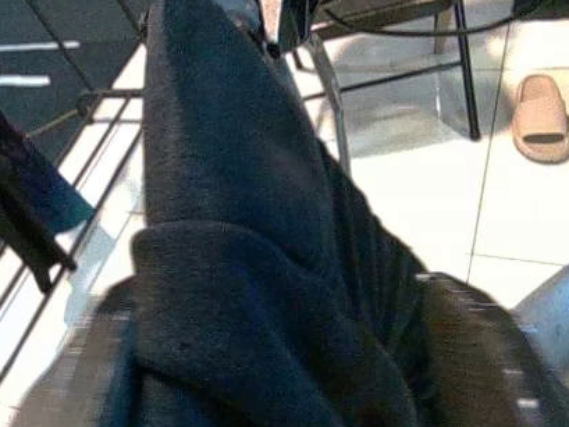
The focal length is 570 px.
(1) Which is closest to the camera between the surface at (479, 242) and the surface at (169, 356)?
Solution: Of the surface at (479, 242) and the surface at (169, 356), the camera is closer to the surface at (169, 356).
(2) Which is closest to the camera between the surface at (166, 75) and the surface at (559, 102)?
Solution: Of the surface at (166, 75) and the surface at (559, 102), the camera is closer to the surface at (166, 75).
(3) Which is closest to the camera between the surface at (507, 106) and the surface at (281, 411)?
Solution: Of the surface at (507, 106) and the surface at (281, 411), the camera is closer to the surface at (281, 411).
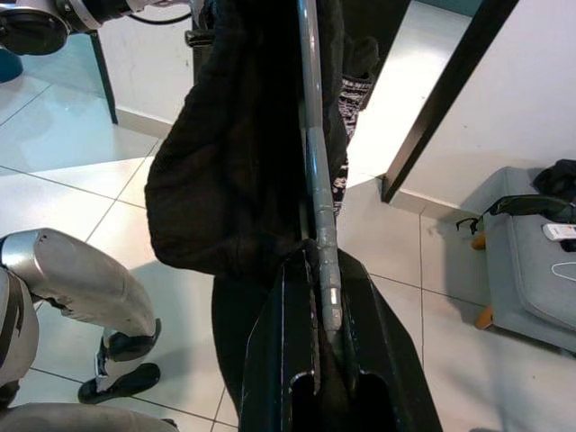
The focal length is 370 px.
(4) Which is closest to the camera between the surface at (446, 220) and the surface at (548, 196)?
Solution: Of the surface at (446, 220) and the surface at (548, 196), the camera is closer to the surface at (548, 196).
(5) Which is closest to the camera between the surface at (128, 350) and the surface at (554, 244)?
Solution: Of the surface at (128, 350) and the surface at (554, 244), the camera is closer to the surface at (128, 350).
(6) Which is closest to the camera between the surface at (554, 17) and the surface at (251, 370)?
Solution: Of the surface at (554, 17) and the surface at (251, 370), the camera is closer to the surface at (251, 370).
